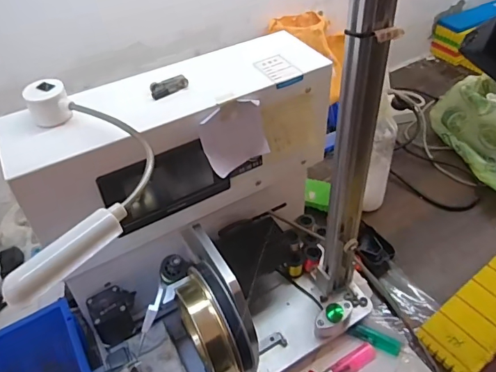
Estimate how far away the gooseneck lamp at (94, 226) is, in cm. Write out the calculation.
Edges: (44, 79), (19, 307)
Physical span ≈ 18.5 cm
Span in pixels = √((44 − 19)² + (307 − 79)²) = 229 px
Focal length ≈ 440 px
Distance from the camera = focal length × physical span / span in pixels = 440 × 18.5 / 229 = 35.5 cm
